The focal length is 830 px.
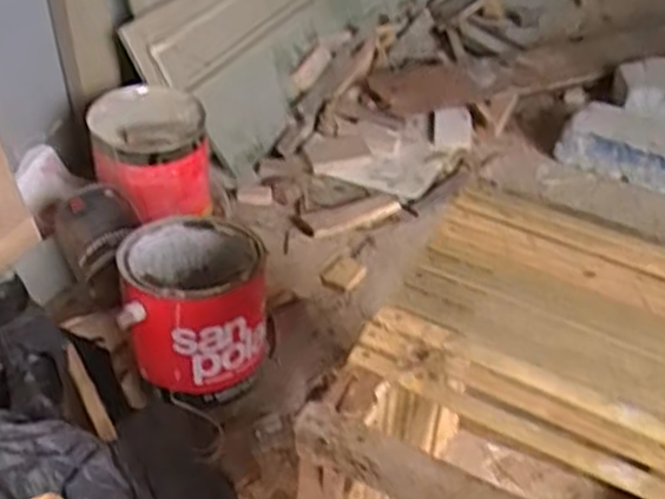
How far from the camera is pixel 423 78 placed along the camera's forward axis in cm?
145.2

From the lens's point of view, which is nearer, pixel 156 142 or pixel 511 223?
pixel 511 223

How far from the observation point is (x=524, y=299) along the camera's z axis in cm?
60.7

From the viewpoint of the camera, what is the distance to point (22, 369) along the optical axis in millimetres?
863

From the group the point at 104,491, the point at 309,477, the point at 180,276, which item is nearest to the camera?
the point at 309,477

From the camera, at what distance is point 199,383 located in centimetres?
87.3

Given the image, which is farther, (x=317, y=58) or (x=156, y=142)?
(x=317, y=58)

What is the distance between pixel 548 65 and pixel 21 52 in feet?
2.924

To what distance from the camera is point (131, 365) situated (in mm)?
978

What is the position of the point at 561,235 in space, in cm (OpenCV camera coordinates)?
(18.5, -1.1, 67.1)

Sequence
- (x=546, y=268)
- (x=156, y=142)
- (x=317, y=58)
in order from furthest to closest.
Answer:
(x=317, y=58) > (x=156, y=142) > (x=546, y=268)

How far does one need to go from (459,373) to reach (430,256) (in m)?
0.125

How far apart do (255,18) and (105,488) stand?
890 millimetres

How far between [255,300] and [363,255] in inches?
12.59

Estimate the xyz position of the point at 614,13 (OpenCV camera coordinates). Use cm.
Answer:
(60.2, -50.1, 179.5)

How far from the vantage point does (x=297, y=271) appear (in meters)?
1.095

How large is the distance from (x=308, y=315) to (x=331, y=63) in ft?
1.901

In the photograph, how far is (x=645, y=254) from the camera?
2.158 feet

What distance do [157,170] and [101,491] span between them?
18.26 inches

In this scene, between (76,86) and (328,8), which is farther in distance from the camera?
(328,8)

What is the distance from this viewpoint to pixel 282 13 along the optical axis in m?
1.451

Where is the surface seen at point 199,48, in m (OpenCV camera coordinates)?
(-0.201, -0.304, 1.281)

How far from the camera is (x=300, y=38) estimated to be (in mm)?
1448
